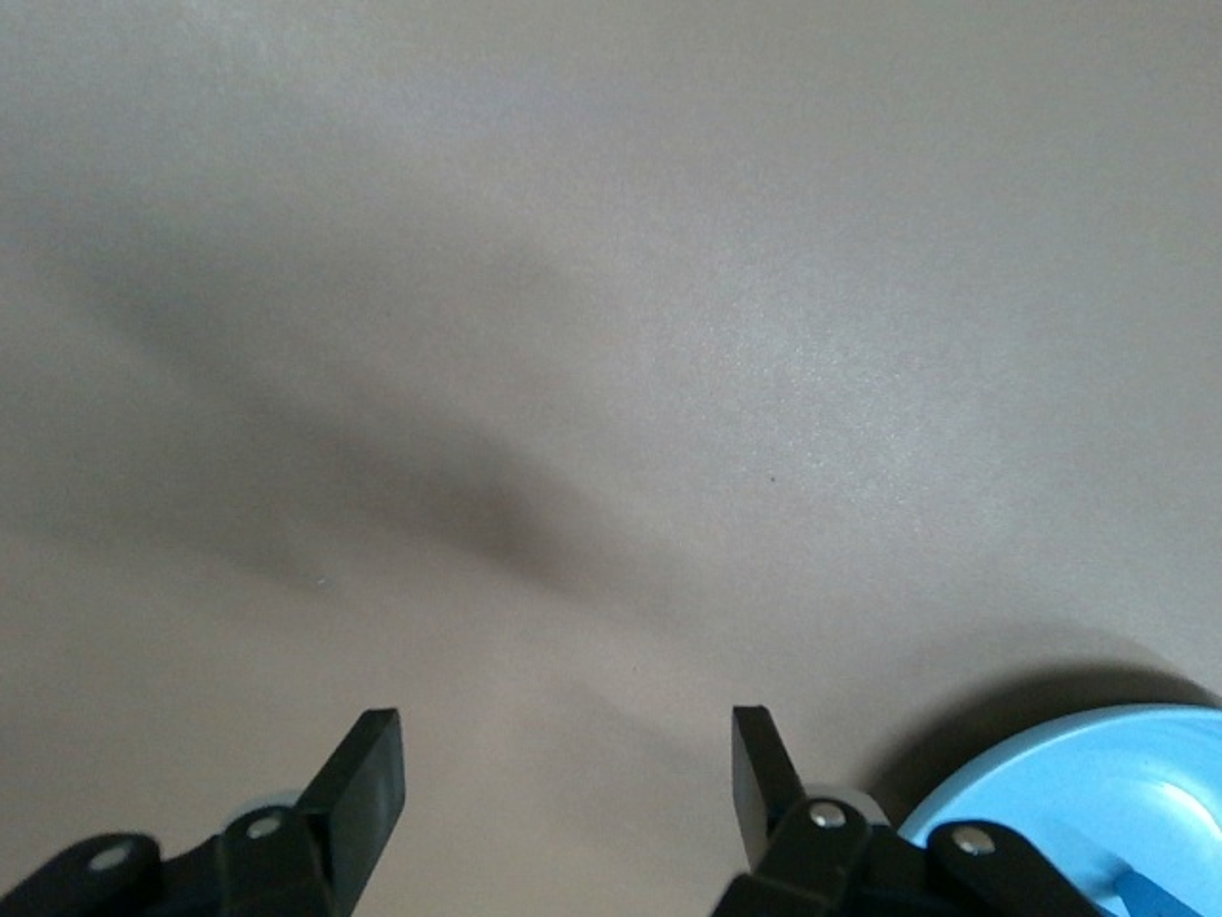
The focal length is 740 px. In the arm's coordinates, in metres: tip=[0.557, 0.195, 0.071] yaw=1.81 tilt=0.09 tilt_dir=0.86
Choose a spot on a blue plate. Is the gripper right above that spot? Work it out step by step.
Blue plate: at (1114, 788)
Going straight down, the gripper lands at: (566, 602)
Error right in the picture ≈ 0.188 m
Error up in the picture ≈ -0.074 m
Picture right, in the arm's axes = (cos(yaw), sin(yaw)) = (cos(1.81), sin(1.81)) = (-0.237, 0.972)
Picture up, in the arm's axes = (-sin(yaw), cos(yaw)) = (-0.972, -0.237)
Move = error right × picture right + error up × picture up = 0.188 × (-0.237, 0.972) + (-0.074) × (-0.972, -0.237) = (0.027, 0.200) m
Goal = tip + move = (0.557, 0.195) + (0.027, 0.200) = (0.584, 0.395) m
Length of the move = √(0.027² + 0.200²) = 0.202 m
Lined up (within 0.02 m)? 0.202 ≥ 0.02, so no
